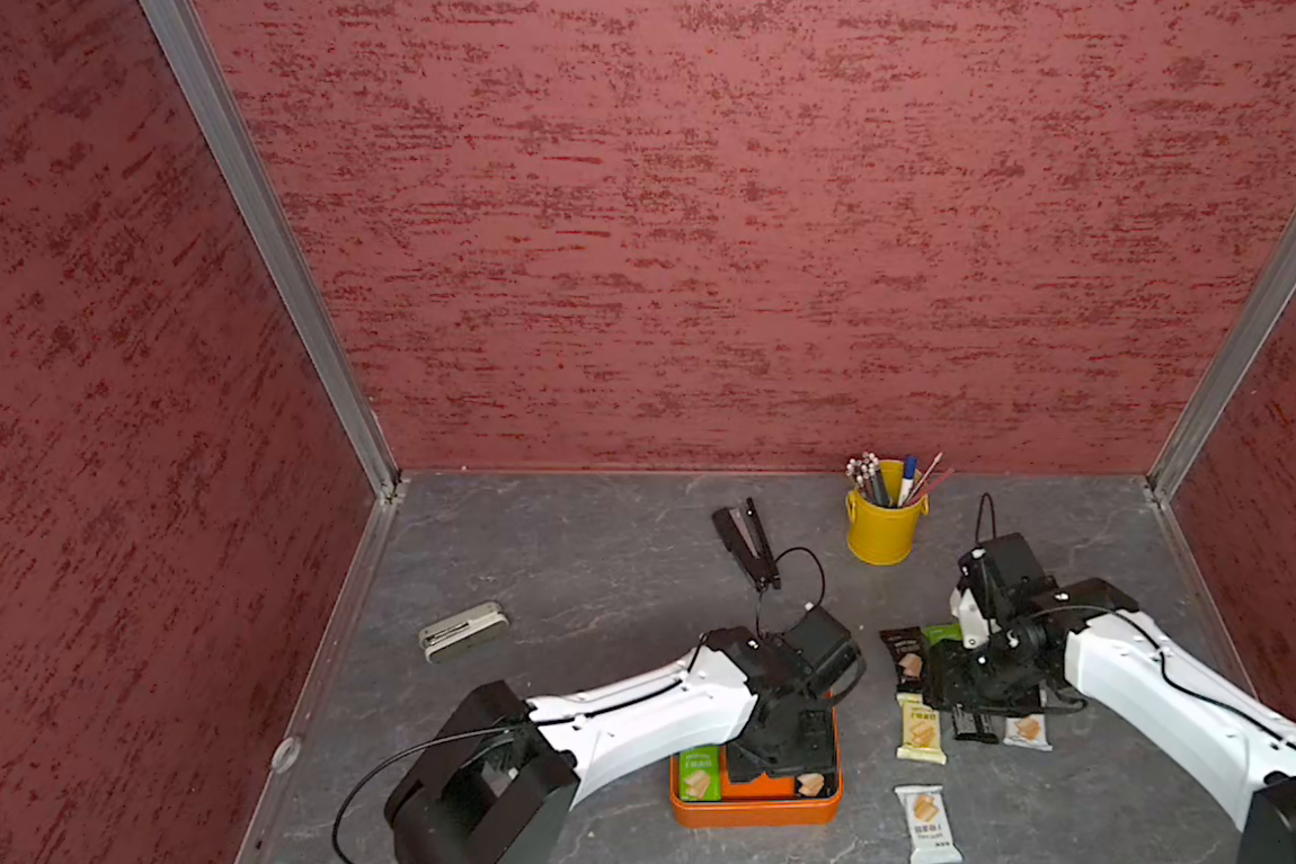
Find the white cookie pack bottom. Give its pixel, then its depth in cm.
(933, 840), 87.6 cm
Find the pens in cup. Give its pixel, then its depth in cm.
(901, 480), 109.4 cm
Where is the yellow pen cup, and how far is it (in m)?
(884, 536), 1.109 m
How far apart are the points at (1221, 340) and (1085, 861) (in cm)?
70.1
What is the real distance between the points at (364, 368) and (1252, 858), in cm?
113.2
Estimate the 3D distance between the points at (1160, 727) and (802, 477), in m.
0.755
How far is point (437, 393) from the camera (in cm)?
116.0
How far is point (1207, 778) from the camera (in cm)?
52.0
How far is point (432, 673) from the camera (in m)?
1.014
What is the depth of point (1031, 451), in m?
1.239
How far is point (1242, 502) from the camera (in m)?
1.099
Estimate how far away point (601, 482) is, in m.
1.234
